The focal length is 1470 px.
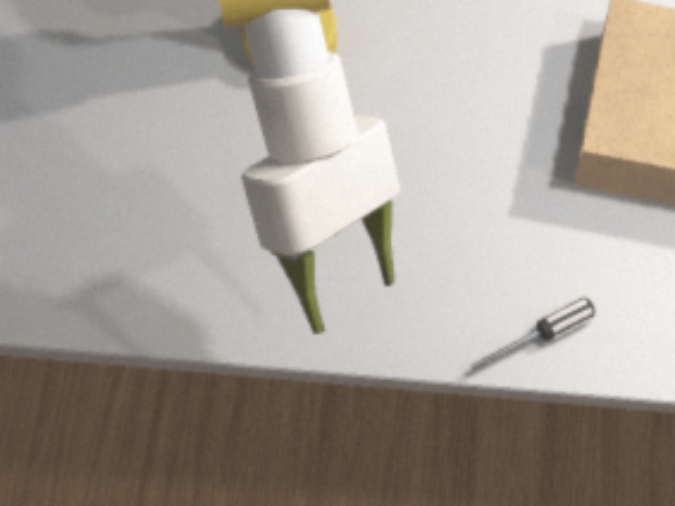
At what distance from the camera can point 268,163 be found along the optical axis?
106.7cm

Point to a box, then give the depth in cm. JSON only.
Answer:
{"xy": [669, 106], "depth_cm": 129.0}

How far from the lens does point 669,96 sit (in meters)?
1.294

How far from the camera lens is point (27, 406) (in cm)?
211.5

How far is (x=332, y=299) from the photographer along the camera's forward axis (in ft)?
4.315

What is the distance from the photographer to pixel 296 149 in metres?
1.045

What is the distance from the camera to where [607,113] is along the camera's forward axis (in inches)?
50.80

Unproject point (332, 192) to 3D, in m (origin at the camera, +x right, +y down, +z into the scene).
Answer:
(-0.003, -0.044, 1.064)

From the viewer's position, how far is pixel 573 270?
1.314 m

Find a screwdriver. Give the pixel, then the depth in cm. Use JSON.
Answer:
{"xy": [549, 325], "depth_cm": 127.4}

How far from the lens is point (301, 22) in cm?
101.7

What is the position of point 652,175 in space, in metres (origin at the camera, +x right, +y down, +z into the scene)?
(0.279, -0.069, 1.289)
